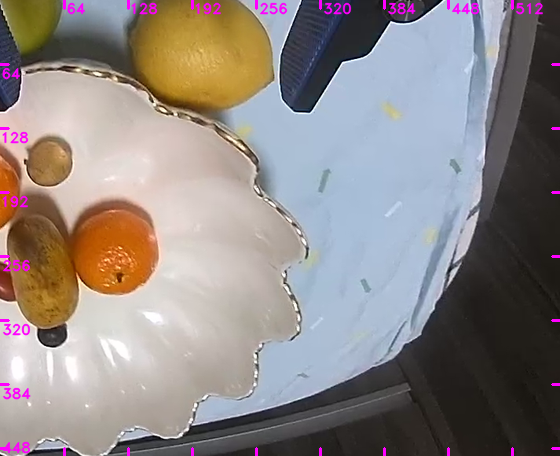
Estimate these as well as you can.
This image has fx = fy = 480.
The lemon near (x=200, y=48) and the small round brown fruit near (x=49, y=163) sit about 9.3 cm from each other.
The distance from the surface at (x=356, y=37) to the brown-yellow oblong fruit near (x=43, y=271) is 18.3 cm.
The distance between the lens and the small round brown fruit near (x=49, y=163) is 20.6 cm.
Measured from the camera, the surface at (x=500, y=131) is 94.0 cm away.
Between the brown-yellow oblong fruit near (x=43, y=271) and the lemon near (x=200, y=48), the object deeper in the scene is the brown-yellow oblong fruit.
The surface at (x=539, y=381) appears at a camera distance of 70.2 cm.
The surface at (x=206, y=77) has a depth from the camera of 18.1 cm.
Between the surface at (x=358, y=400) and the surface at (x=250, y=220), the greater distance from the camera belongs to the surface at (x=358, y=400).
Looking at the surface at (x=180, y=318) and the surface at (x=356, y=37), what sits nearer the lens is the surface at (x=356, y=37).
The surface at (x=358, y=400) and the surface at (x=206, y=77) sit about 59.7 cm from each other.
